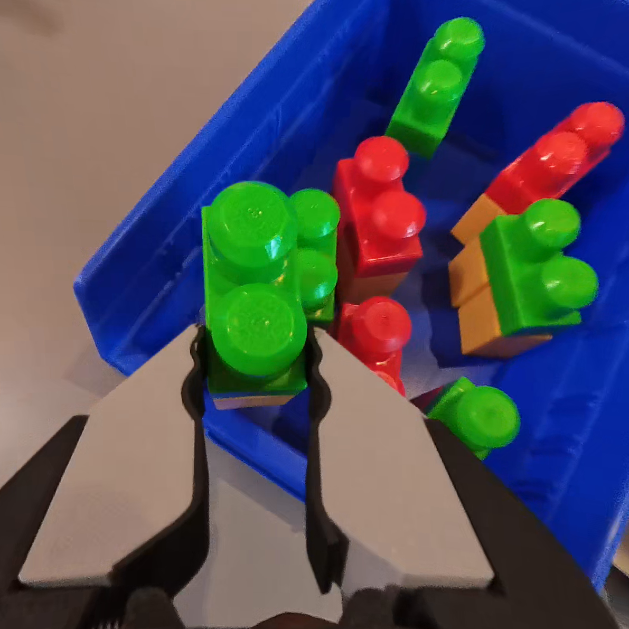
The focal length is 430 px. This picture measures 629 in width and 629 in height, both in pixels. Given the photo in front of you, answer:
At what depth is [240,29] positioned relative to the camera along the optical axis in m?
0.357

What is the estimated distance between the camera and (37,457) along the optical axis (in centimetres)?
7.3

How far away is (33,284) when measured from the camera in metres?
0.251

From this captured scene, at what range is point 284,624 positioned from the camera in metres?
0.205

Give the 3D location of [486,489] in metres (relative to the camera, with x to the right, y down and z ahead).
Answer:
(0.030, 0.032, 0.078)

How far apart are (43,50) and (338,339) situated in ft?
1.037

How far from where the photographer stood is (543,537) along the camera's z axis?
70 mm

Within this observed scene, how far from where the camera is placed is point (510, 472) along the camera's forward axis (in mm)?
213

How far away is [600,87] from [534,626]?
1.045 ft

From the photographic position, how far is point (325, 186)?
31.3cm

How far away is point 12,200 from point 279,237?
0.807ft

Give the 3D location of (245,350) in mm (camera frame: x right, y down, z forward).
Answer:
(-19, 10, 111)

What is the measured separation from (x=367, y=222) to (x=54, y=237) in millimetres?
198

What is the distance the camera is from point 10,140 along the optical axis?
0.286 metres

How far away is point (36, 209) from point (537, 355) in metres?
0.324

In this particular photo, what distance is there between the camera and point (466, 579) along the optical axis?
62 mm

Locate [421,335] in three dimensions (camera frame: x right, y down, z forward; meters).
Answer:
(0.065, 0.016, 0.284)
